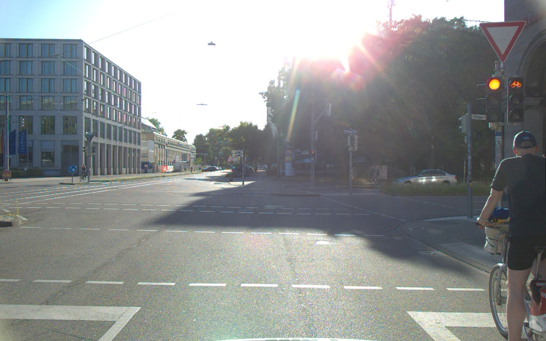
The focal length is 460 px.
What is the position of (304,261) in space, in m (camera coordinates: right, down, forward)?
(0.46, 1.54, 7.94)

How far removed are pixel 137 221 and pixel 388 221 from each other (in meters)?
7.54

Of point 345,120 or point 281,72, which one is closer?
point 345,120

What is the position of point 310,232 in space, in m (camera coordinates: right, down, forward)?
(0.83, 1.55, 11.47)

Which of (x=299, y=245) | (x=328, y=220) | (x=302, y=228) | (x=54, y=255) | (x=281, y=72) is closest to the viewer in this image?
(x=54, y=255)

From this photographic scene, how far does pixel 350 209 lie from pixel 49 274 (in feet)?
41.6

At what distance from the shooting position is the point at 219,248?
8.91m

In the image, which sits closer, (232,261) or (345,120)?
(232,261)

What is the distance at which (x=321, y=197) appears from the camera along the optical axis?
23.0 metres

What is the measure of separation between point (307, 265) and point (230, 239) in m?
3.01

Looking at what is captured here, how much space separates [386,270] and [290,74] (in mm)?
45966

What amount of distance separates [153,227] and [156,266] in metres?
4.63

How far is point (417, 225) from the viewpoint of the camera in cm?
1309

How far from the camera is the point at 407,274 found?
7.05 m

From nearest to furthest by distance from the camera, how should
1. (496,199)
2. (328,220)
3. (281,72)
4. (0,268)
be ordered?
(496,199), (0,268), (328,220), (281,72)

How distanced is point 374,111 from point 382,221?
29.1m

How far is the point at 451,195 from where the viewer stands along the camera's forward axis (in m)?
23.9

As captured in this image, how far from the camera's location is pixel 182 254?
842 cm

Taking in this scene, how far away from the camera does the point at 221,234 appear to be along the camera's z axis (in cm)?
1085

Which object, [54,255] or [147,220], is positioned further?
[147,220]

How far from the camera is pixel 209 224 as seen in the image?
12.7 m

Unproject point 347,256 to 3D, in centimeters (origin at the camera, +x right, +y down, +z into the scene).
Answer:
(130, 157, 851)

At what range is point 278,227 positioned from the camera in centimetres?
1238
